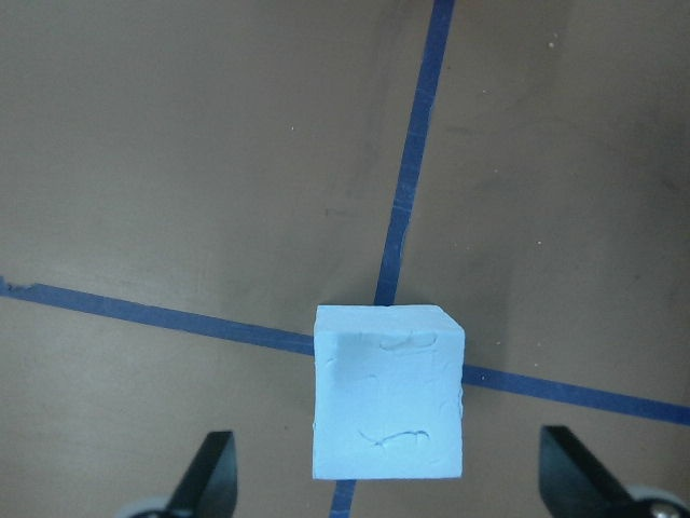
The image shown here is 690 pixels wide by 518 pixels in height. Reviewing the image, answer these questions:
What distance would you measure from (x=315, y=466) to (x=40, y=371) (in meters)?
0.156

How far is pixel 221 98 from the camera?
24.3cm

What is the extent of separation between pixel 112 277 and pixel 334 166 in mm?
124

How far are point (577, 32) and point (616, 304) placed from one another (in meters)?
0.135

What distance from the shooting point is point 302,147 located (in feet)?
0.806

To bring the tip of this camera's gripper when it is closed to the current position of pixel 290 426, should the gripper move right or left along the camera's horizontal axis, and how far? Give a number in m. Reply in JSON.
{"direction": "left", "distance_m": 0.041}

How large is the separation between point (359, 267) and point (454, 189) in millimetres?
61

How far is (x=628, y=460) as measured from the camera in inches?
10.28

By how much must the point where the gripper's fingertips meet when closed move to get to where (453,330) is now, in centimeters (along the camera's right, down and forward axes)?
(3.0, -3.0, 3.5)

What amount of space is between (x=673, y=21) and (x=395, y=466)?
0.245 meters

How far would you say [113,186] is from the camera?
0.247 m

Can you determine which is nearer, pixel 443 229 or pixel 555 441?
pixel 555 441

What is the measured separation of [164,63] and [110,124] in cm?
4.0

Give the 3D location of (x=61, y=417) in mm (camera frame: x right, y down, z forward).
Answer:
(-146, 81, 256)

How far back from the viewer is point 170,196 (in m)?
0.247

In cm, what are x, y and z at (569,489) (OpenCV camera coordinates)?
(5.5, 5.7, 12.5)

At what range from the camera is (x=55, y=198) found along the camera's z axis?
247 millimetres

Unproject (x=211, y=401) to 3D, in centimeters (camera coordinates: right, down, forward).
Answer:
(-6.9, 7.3, 25.6)

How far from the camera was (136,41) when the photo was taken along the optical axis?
24.1cm

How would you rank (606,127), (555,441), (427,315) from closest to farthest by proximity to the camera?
(555,441), (427,315), (606,127)

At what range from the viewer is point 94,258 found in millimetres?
250

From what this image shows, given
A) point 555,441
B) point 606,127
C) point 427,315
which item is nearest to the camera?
point 555,441

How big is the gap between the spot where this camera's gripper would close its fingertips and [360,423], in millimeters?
38

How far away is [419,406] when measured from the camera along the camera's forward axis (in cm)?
19.7

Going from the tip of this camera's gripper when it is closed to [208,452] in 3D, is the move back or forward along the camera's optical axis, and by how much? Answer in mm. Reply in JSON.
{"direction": "back", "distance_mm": 29}

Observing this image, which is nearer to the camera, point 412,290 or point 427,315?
point 427,315

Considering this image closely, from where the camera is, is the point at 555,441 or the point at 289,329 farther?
the point at 289,329
